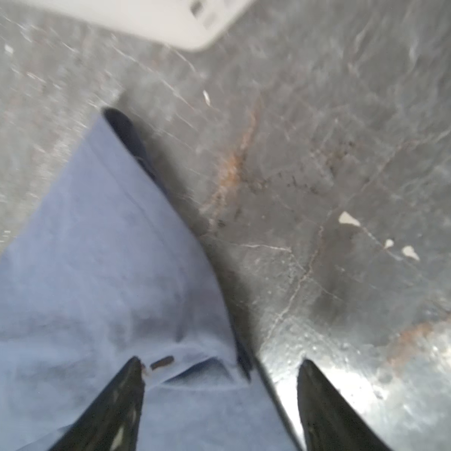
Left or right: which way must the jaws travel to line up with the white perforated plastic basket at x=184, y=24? For the white perforated plastic basket, it's left.
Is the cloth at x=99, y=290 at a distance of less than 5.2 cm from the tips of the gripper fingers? No.
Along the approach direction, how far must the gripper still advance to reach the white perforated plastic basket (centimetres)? About 9.2 cm.
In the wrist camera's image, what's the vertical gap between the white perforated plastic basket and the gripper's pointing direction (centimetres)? Estimate: 11.4 cm up.
